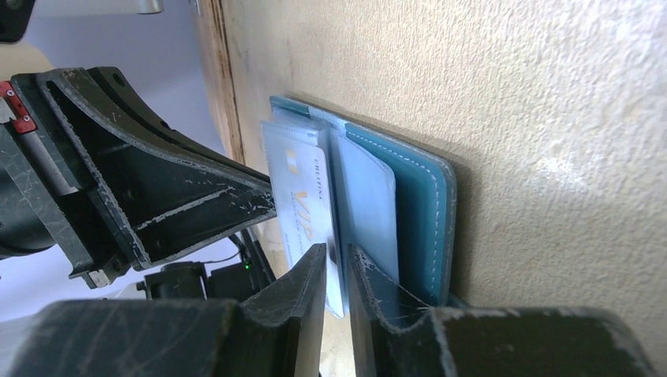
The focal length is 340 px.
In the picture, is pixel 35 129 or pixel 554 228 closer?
pixel 554 228

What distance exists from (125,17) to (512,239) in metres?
0.658

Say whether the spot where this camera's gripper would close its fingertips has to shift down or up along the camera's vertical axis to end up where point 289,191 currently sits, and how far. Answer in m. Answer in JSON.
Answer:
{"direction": "up", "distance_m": 0.027}

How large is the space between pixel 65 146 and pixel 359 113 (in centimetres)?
12.7

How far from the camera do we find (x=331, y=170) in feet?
0.462

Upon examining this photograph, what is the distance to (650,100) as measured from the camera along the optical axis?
1.88 inches

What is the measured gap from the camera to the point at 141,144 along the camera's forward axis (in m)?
0.158

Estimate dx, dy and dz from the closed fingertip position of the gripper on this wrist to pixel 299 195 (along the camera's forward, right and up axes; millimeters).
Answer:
(11, -17, 25)

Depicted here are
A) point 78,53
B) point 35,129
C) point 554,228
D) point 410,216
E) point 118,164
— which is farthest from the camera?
point 78,53

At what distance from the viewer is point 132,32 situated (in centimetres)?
54.5

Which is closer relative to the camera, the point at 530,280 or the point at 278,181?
the point at 530,280

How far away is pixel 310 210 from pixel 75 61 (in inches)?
23.41

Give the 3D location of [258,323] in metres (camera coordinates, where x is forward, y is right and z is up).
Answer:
(0.042, -0.010, -0.016)

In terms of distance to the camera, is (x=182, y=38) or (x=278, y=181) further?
(x=182, y=38)

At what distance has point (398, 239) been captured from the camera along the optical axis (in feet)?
0.367

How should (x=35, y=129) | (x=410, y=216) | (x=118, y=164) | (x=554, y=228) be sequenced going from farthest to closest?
(x=118, y=164) > (x=35, y=129) > (x=410, y=216) > (x=554, y=228)

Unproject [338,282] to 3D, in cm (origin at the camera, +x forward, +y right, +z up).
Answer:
(15.4, -0.1, -4.0)

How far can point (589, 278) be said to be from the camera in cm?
6.1

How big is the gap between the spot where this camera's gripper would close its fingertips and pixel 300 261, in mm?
35

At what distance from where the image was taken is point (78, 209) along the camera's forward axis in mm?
156

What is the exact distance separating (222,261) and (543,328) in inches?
20.02

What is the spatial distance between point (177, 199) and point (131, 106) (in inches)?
2.10

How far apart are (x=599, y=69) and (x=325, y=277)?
109mm

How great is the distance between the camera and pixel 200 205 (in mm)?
182

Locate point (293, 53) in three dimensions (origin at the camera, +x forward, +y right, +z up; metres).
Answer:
(0.178, -0.024, 0.073)

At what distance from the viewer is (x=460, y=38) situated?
0.076 meters

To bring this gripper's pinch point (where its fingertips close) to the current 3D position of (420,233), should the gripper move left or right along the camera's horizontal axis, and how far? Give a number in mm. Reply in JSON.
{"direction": "right", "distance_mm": 25}
